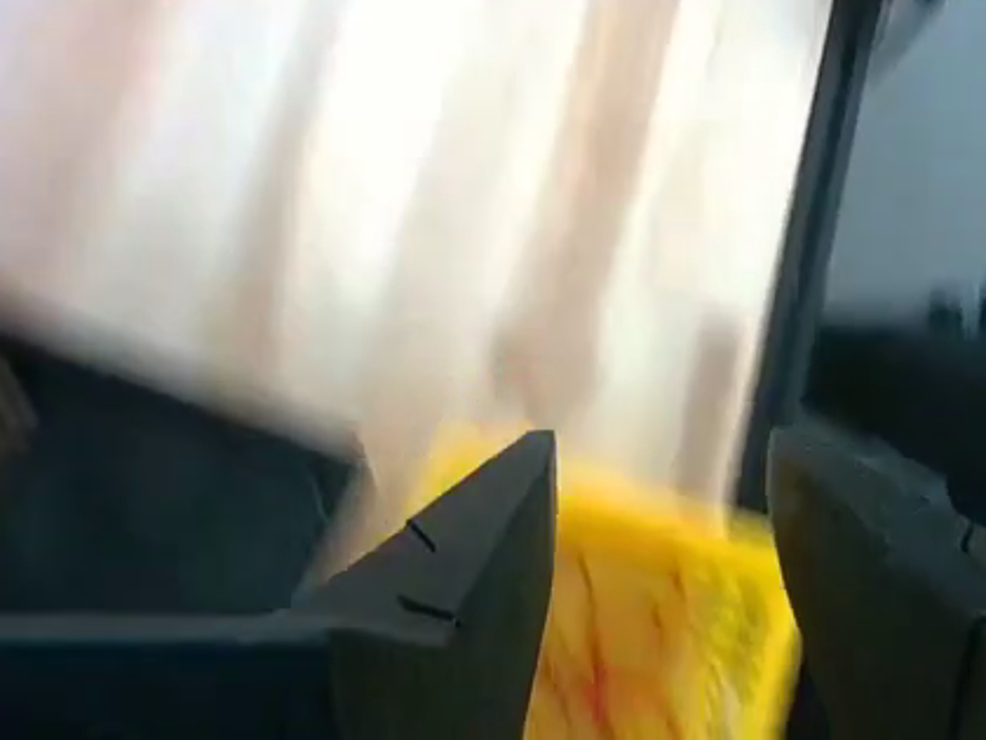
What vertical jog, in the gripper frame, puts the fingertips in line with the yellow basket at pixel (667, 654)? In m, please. 0.130 meters down
